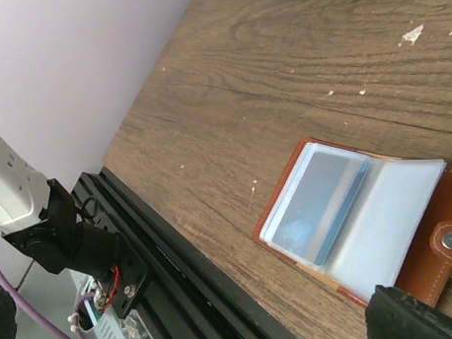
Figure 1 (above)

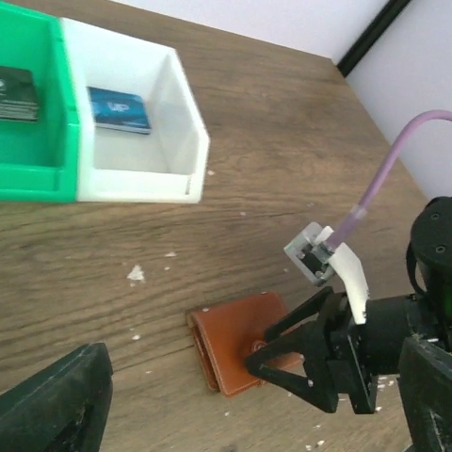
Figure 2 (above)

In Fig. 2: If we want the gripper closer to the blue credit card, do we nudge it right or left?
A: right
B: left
B
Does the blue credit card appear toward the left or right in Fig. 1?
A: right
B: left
A
